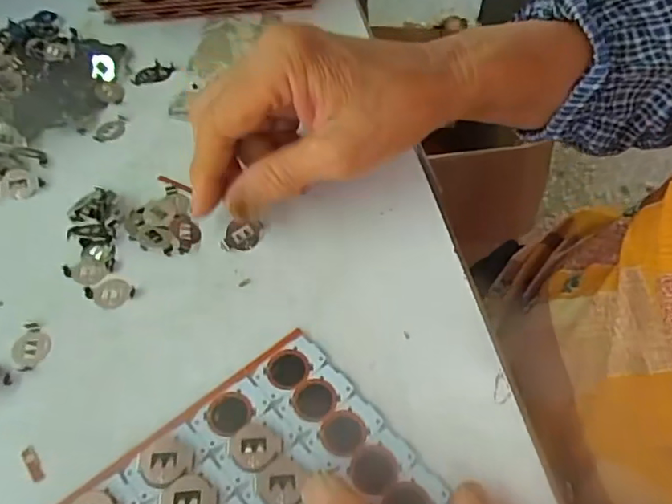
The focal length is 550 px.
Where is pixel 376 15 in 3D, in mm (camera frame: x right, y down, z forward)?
(132, -761, 1775)

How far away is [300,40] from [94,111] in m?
0.169

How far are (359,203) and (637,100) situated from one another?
18.0 cm

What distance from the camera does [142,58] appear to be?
1.227 feet

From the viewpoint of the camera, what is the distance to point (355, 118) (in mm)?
246

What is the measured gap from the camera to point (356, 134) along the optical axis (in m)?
0.248

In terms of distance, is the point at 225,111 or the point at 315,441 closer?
the point at 315,441

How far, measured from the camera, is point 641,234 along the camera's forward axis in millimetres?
278

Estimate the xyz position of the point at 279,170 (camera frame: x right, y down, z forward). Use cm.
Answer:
(-2.6, -3.8, 25.9)

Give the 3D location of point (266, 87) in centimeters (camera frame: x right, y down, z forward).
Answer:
(-3.0, -7.3, 24.3)

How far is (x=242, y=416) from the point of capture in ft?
0.747

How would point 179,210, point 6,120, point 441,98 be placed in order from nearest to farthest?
point 441,98 < point 179,210 < point 6,120

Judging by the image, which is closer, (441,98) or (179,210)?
(441,98)

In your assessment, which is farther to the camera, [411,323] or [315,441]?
[411,323]

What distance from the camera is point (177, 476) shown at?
0.211 metres

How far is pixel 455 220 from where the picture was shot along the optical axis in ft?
3.035

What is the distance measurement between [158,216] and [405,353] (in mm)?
146

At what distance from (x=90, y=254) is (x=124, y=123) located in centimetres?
9.9

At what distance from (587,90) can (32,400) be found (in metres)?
0.313

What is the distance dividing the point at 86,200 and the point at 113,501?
0.160m

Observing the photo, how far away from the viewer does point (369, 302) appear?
26.3cm

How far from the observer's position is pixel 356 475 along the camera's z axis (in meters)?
0.213

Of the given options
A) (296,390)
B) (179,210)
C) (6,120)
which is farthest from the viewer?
(6,120)
